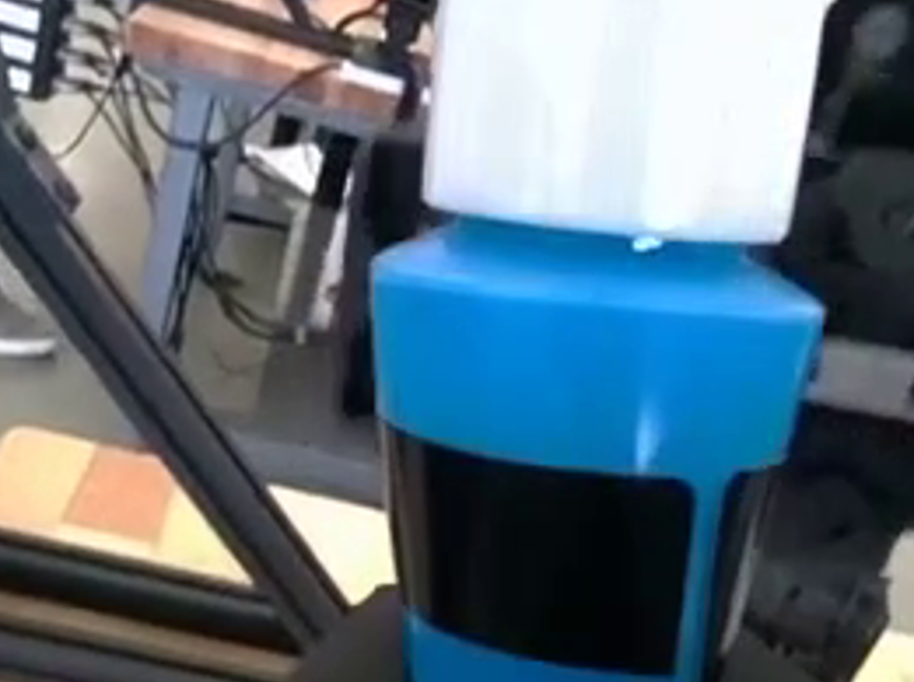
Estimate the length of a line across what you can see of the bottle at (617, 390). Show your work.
Actual span ≈ 2.9 cm
Endpoints: (376, 340), (794, 427)
Apparent span = √((794 − 376)² + (427 − 340)²) = 427 px
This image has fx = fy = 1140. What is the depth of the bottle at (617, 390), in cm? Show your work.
Distance = focal length × actual span / apparent span = 1140 × 2.9 / 427 = 7.7 cm
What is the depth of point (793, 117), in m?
0.077
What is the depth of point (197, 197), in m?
1.650
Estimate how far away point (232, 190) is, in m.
2.970
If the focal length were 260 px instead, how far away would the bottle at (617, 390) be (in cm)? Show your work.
Distance = focal length × actual span / apparent span = 260 × 2.9 / 427 = 1.8 cm
